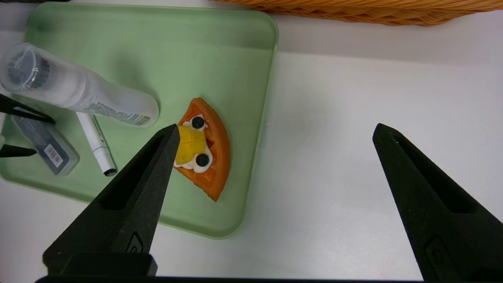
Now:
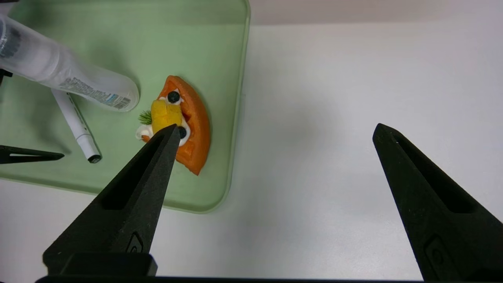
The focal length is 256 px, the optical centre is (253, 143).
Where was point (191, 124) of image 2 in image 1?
[214, 151]
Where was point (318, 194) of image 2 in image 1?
[338, 230]
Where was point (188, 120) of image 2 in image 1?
[210, 146]
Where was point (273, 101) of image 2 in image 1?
[297, 130]
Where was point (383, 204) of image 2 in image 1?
[403, 245]
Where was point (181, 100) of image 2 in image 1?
[205, 125]
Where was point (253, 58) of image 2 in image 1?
[278, 84]
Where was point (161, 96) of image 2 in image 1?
[184, 119]
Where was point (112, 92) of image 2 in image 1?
[133, 112]
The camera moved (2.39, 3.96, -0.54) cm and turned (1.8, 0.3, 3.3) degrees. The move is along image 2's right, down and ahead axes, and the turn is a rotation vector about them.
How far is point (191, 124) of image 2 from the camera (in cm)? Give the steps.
Match in image 1: (214, 151)
Lens distortion: small
Without the rotation = (214, 151) rotated by (-1.8, -0.3, -3.3) degrees = (213, 161)
Parallax in y = 161 − 124 = 37 px
Pixels from centre = 161 − 143 = 18 px
Depth = (focal length × move down − pixels from centre × move ahead) / parallax = (256 × 3.96 − 18 × (-0.54)) / 37 = (1013.76 − (-9.72)) / 37 = 1023.48 / 37 = 27.7 cm
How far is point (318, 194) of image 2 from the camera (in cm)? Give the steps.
Match in image 1: (338, 230)
Lens distortion: small
Without the rotation = (338, 230) rotated by (-1.8, -0.3, -3.3) degrees = (343, 234)
Parallax in y = 234 − 194 = 40 px
Pixels from centre = 234 − 143 = 91 px
Depth = (focal length × move down − pixels from centre × move ahead) / parallax = (256 × 3.96 − 91 × (-0.54)) / 40 = (1013.76 − (-49.14)) / 40 = 1062.9 / 40 = 26.6 cm
